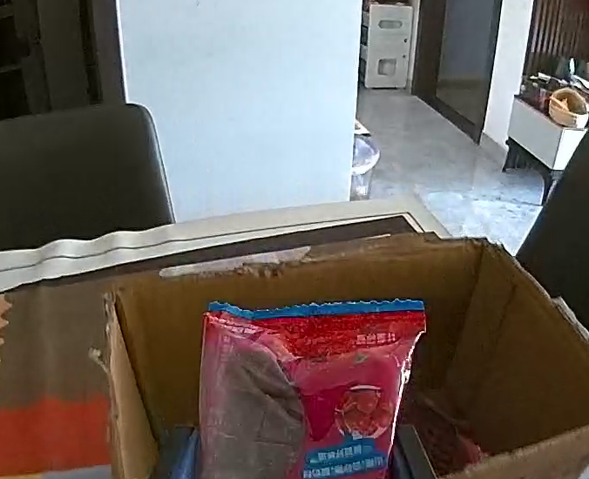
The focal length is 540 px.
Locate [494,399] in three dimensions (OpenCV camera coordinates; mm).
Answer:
(135, 105, 331)

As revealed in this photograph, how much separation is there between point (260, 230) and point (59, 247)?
0.771 ft

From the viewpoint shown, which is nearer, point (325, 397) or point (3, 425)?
point (325, 397)

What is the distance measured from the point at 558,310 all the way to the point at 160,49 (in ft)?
3.808

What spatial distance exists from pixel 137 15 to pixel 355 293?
3.557 ft

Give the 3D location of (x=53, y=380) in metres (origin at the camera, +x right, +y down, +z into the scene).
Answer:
(-0.206, 0.116, 0.413)

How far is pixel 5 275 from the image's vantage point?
1.764ft

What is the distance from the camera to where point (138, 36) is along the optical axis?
3.852 ft

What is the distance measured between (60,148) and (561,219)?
2.399 ft

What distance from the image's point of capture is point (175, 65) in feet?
4.062

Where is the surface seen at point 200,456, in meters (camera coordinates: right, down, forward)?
(-0.021, 0.047, 0.109)

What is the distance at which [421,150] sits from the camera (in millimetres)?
2728

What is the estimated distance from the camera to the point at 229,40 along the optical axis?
123.9 cm

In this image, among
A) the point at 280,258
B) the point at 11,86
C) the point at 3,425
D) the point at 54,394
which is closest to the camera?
the point at 3,425

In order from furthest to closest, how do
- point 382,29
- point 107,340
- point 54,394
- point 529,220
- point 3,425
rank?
point 382,29 > point 529,220 > point 54,394 > point 3,425 > point 107,340

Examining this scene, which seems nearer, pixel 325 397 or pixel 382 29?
pixel 325 397

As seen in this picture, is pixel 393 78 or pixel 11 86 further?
pixel 393 78

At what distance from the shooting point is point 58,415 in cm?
37.9

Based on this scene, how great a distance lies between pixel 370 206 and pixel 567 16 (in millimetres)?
2179

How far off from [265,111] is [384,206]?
0.778 m

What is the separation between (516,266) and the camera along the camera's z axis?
299 mm

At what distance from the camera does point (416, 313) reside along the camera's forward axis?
12.5 cm

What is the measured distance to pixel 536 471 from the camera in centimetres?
20.6
